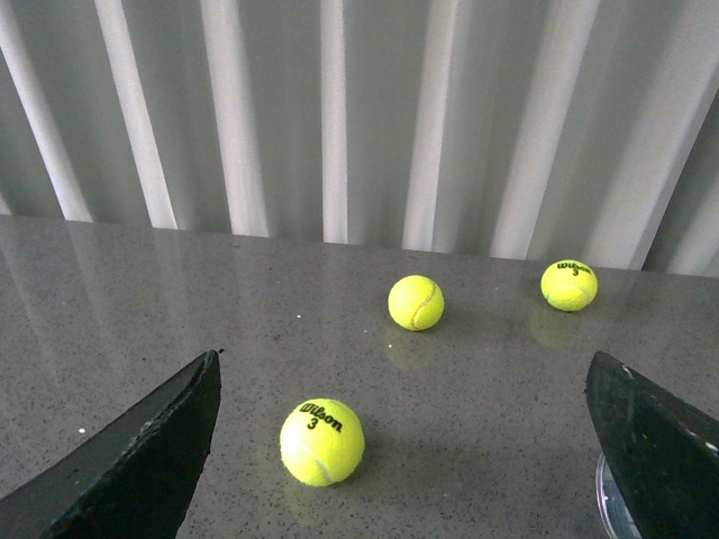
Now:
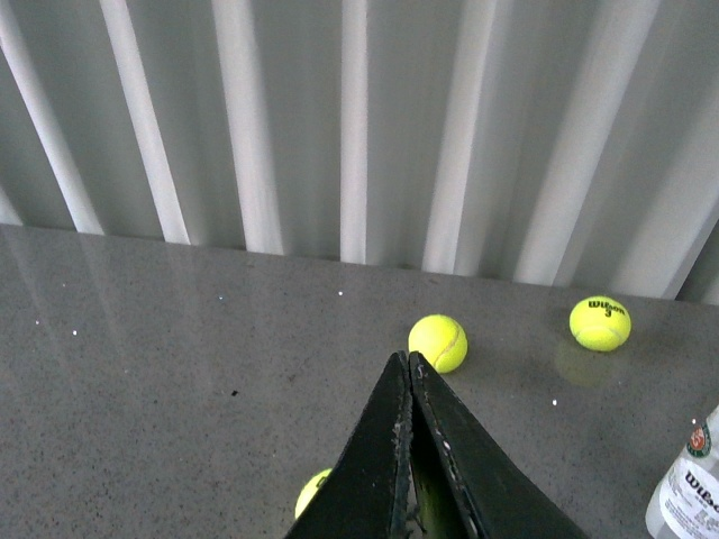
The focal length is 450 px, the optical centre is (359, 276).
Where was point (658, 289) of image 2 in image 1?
[625, 259]
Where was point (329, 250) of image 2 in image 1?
[313, 233]
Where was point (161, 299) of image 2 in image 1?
[149, 274]
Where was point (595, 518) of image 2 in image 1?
[566, 446]
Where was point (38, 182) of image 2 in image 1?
[28, 171]
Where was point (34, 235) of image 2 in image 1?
[22, 222]
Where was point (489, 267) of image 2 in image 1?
[465, 245]
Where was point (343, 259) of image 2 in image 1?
[326, 240]
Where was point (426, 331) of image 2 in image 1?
[404, 288]
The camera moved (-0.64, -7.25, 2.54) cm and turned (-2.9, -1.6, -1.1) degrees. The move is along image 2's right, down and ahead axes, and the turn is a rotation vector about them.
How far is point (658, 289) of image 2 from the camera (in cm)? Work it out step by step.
Match in image 1: (625, 259)
Lens distortion: small
With the camera's turn undone = (625, 259) rotated by (2.9, 1.6, 1.1) degrees = (644, 241)
Disparity in y = 241 − 289 = -48 px
Pixels from centre = 241 − 276 = -35 px
Depth = (focal length × move down − pixels from centre × move ahead) / disparity = (450 × (-7.25) − (-35) × 2.54) / (-48) = (-3262.5 − (-88.9)) / (-48) = -3173.6 / (-48) = 66.1 cm
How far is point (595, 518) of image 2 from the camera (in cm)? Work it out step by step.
Match in image 1: (566, 446)
Lens distortion: small
With the camera's turn undone = (566, 446) rotated by (2.9, 1.6, 1.1) degrees = (574, 426)
Disparity in y = 426 − 518 = -92 px
Pixels from centre = 426 − 276 = 150 px
Depth = (focal length × move down − pixels from centre × move ahead) / disparity = (450 × (-7.25) − 150 × 2.54) / (-92) = (-3262.5 − 381) / (-92) = -3643.5 / (-92) = 39.6 cm
